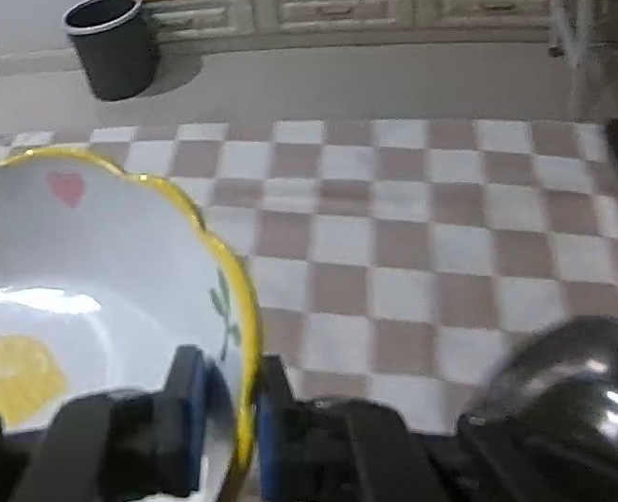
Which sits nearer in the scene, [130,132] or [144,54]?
[130,132]

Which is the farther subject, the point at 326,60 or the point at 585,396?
the point at 326,60

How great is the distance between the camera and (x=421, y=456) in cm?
8.3

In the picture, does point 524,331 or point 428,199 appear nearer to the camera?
point 524,331

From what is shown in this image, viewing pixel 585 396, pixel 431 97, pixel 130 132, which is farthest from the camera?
pixel 431 97

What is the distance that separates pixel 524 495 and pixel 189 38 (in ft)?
7.232

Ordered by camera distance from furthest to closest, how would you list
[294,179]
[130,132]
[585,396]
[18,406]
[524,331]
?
[130,132] > [294,179] > [524,331] > [585,396] > [18,406]

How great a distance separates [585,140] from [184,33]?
1823mm

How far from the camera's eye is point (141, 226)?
166 millimetres

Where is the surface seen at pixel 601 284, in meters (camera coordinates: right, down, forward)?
(0.179, 0.022, 0.406)

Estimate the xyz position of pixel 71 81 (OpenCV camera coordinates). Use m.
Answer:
(-0.771, -0.551, 2.163)

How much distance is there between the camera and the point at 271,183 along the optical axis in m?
0.503

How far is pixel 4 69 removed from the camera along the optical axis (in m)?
2.263

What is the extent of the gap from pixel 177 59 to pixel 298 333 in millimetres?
1929

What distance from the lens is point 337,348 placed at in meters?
0.397

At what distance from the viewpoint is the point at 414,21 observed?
2.005 m

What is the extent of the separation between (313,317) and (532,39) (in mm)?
1843

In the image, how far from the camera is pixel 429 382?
37.3 cm

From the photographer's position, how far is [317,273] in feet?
1.436

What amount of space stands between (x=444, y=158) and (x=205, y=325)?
14.82 inches

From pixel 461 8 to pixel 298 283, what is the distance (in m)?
1.749

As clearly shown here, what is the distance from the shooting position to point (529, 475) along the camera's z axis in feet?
0.249

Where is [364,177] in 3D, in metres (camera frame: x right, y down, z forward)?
(0.039, -0.052, 0.496)
